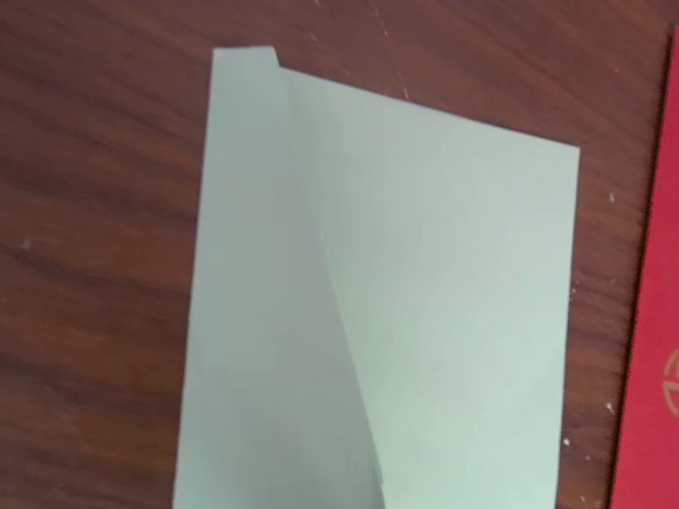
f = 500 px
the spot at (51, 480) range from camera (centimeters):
10
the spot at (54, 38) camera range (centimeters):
11
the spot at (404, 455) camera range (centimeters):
13
